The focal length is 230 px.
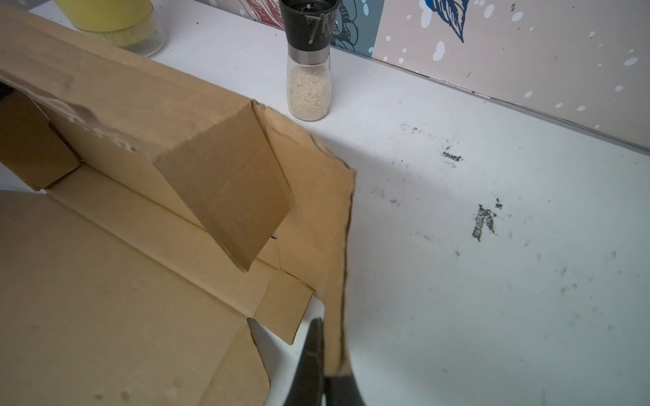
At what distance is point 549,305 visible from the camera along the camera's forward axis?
9.14 inches

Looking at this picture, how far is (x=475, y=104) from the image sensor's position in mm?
369

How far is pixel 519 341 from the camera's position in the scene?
21.5 centimetres

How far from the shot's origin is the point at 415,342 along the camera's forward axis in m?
0.210

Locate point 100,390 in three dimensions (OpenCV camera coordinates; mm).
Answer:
(-173, 138, 176)

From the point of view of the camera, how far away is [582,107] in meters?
0.368

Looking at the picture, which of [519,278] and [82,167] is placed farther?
[82,167]

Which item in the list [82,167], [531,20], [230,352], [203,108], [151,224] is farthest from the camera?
[531,20]

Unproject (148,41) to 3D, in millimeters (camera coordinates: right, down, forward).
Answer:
(-277, -234, 360)

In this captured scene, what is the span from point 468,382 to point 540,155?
0.307 metres

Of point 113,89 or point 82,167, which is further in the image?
point 82,167

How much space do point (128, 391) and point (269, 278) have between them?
12.8 cm

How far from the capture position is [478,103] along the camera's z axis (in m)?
0.369

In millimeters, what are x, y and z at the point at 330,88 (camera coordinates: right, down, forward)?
(8, -141, 309)

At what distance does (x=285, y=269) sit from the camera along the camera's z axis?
0.211 metres

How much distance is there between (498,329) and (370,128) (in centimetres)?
26.1

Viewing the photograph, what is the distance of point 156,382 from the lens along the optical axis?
181 mm

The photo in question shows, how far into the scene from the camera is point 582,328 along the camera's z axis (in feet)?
0.735

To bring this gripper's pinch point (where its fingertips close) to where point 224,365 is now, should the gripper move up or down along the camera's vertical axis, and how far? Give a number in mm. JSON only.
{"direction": "down", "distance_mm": 78}

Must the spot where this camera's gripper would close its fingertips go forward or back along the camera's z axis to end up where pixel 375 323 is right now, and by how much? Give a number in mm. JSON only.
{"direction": "forward", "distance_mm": 121}

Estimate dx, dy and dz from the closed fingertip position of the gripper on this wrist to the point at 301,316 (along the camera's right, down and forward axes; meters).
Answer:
(-0.018, 0.042, 0.098)

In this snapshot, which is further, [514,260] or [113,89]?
[514,260]

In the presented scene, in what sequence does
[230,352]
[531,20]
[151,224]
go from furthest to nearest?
[531,20] → [151,224] → [230,352]

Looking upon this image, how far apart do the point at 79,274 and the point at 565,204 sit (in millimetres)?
548

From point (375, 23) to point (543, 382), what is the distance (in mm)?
500

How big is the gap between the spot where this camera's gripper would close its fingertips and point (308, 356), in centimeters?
2.4

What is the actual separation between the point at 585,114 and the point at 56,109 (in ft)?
2.031
